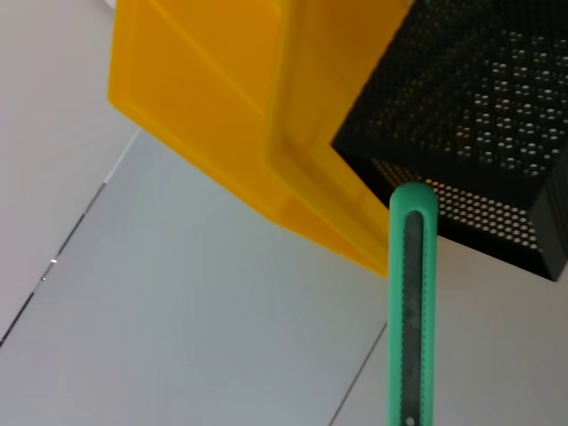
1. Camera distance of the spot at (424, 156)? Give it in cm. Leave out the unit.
17.0
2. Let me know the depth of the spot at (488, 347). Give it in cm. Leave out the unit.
37.7
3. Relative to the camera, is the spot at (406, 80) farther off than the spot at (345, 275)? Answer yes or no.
No.
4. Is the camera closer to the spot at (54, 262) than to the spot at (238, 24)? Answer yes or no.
No.
